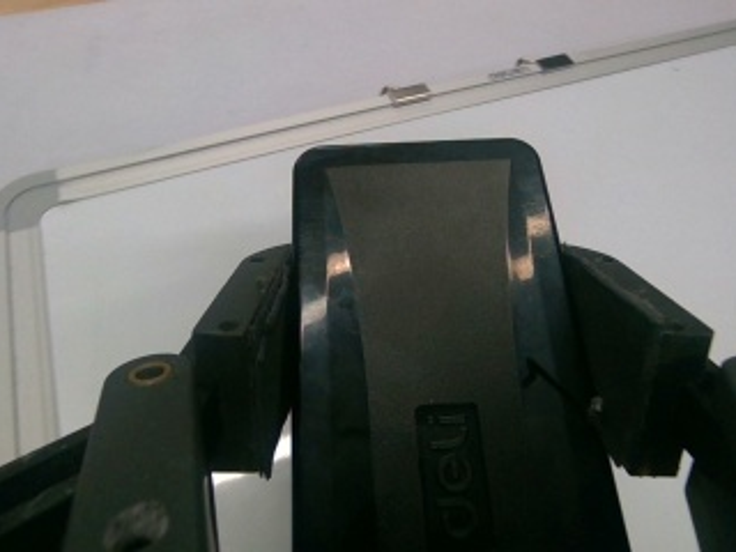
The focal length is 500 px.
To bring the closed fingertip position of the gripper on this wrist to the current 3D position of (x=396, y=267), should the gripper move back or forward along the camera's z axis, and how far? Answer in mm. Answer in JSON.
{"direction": "back", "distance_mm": 24}

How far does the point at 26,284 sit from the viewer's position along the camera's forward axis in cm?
16.3

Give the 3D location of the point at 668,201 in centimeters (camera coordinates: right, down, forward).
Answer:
(12.3, -3.1, 20.2)

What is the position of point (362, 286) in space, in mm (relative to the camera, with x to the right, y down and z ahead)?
(-1, 2, 87)

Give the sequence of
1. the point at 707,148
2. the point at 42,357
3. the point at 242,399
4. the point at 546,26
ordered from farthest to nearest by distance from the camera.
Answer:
1. the point at 546,26
2. the point at 707,148
3. the point at 42,357
4. the point at 242,399

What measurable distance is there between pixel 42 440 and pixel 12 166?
124 mm

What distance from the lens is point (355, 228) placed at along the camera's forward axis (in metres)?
0.092

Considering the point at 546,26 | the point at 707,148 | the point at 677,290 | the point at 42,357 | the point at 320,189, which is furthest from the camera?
the point at 546,26

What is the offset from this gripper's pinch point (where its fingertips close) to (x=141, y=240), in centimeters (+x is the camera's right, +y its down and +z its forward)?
(-9.2, -1.9, 6.6)

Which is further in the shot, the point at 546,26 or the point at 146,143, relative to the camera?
the point at 546,26

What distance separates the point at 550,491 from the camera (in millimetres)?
72

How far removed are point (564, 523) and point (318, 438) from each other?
3.7cm

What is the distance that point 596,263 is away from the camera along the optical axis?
0.280 feet

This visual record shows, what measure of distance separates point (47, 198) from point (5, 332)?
5.4cm

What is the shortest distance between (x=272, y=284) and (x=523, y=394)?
1.74 inches

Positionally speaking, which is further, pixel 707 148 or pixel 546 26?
pixel 546 26

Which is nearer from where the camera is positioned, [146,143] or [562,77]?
[146,143]

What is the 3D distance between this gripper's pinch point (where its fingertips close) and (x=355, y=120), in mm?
127

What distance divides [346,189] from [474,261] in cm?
2.8

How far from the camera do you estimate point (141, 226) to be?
0.181 m

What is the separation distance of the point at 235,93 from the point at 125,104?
0.162 feet

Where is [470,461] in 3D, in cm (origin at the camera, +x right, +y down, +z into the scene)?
(1.5, 2.7, 7.3)

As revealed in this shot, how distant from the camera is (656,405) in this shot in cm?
6.8

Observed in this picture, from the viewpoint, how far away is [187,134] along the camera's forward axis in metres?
0.217

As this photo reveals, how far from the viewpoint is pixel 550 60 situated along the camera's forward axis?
0.243m

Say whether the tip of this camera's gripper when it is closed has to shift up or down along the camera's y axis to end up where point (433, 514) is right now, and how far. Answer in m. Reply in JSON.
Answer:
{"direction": "down", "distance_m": 0.027}

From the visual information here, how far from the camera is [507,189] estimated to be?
0.315 feet
